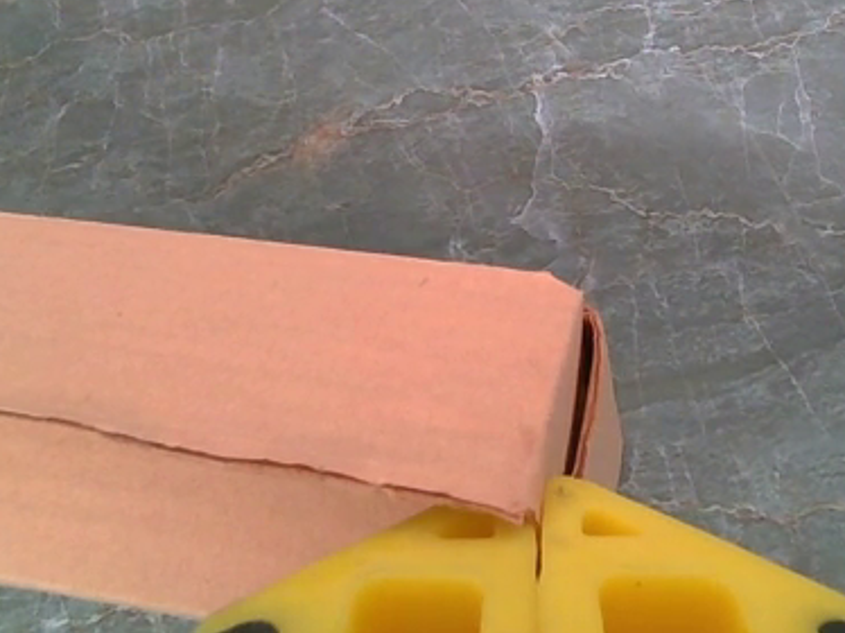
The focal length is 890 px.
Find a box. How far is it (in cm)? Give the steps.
Location: (152, 419)
Endpoints: (184, 613), (226, 238)
Apparent size = sqrt((226 - 184)^2 + (613 - 238)^2) = 377 px
Physical size ≈ 4.4 cm
Distance = focal length * physical size / apparent size = 890 * 4.4 / 377 = 10.4 cm
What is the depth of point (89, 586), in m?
0.101
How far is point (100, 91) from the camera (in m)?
0.260
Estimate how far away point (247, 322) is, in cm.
10.6
